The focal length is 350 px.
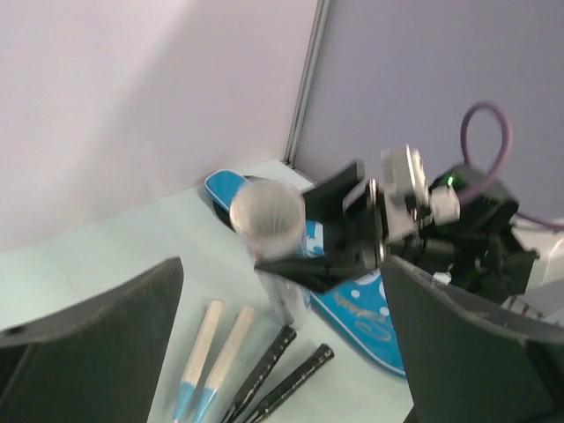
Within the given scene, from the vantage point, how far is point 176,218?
807 millimetres

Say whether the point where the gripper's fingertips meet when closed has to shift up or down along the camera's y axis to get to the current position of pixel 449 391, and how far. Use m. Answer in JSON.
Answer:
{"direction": "down", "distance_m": 0.028}

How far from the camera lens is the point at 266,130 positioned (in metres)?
1.02

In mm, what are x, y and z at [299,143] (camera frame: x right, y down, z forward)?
(47, -234, 1134)

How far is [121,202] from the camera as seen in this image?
0.78 m

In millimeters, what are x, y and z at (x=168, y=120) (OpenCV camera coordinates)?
(-255, -206, 752)

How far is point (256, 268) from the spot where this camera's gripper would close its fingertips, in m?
0.20

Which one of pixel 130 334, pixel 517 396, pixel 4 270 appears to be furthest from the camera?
pixel 4 270

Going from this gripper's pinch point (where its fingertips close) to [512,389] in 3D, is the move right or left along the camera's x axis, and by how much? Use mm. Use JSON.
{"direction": "right", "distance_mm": 45}

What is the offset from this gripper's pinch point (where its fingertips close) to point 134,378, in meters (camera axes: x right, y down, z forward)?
(-0.043, 0.031, -0.048)

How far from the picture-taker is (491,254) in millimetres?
352

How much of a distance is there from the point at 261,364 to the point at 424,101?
68.4cm

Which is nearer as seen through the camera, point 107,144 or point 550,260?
point 550,260

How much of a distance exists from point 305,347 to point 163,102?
566 mm

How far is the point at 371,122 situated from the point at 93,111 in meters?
0.66

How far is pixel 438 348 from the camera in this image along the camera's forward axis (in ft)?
0.31

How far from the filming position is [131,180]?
76.9cm

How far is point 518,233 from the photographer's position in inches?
14.78

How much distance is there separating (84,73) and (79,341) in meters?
0.64

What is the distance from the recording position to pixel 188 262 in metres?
0.72

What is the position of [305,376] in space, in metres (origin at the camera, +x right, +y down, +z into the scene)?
(0.033, 0.267, 0.563)

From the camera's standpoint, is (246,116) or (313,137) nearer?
(246,116)

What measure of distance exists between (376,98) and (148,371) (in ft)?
2.98

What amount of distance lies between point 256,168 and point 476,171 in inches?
30.51

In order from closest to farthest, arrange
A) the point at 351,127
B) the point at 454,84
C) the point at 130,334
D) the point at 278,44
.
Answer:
the point at 130,334 → the point at 454,84 → the point at 278,44 → the point at 351,127

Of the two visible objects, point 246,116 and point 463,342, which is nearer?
point 463,342

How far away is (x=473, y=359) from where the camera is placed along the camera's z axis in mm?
78
